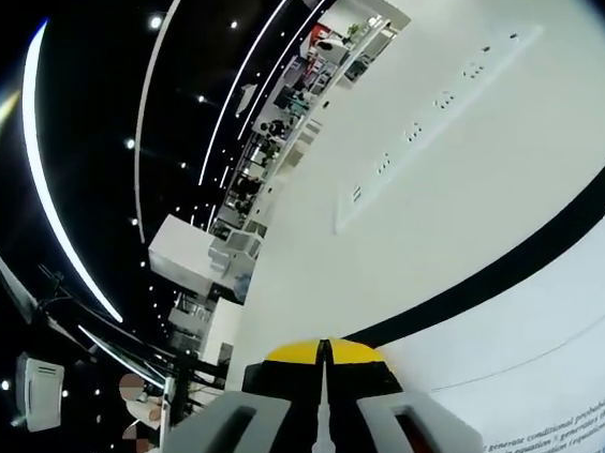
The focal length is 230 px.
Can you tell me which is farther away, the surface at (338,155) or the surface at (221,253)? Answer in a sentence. The surface at (221,253) is the more distant one.
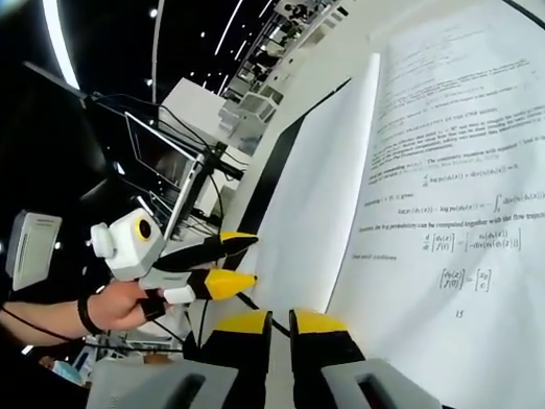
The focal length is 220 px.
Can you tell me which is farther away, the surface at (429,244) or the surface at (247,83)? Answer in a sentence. The surface at (247,83) is the more distant one.
